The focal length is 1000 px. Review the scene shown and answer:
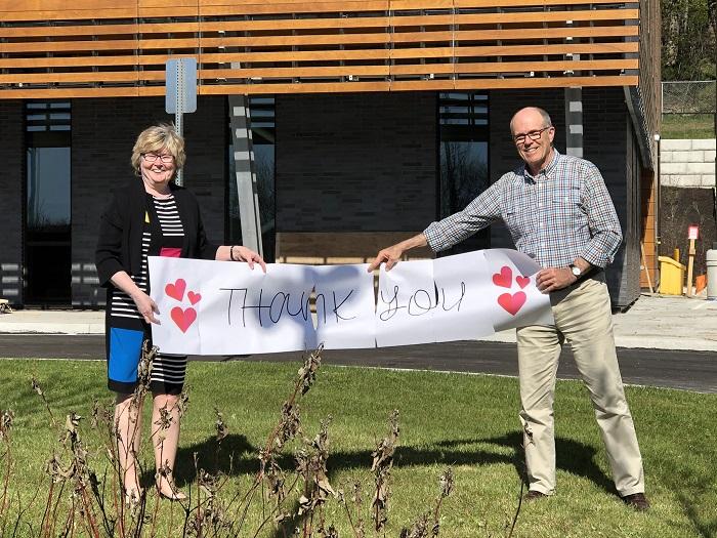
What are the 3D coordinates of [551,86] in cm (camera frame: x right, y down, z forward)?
(334, -316, 1725)

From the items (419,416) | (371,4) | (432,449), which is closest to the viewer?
(432,449)

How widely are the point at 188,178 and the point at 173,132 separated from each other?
57.2ft

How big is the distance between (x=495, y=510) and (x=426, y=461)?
46.7 inches

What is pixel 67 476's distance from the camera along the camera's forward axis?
251cm

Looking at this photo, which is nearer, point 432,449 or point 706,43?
point 432,449

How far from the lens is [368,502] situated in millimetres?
5273

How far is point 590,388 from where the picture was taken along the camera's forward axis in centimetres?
535

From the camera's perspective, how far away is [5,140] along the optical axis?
75.3ft

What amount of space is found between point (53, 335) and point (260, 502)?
12.6 m

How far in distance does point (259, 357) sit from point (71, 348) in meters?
2.97

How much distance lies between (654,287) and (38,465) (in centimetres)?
2891

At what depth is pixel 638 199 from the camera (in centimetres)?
2892

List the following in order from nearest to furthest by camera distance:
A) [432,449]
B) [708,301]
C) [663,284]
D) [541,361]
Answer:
[541,361] → [432,449] → [708,301] → [663,284]

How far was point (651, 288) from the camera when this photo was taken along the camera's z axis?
97.1 feet

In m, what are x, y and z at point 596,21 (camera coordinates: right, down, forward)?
(4.14, -4.30, 17.30)

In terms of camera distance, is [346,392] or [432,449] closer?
[432,449]

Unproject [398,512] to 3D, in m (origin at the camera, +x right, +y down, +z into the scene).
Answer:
(0.21, 1.26, 5.15)

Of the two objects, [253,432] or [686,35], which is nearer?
[253,432]

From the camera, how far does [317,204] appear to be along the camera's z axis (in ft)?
71.6

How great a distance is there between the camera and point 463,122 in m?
21.9

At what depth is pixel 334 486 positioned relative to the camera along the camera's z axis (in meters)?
5.84

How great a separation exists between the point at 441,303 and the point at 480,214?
0.56m
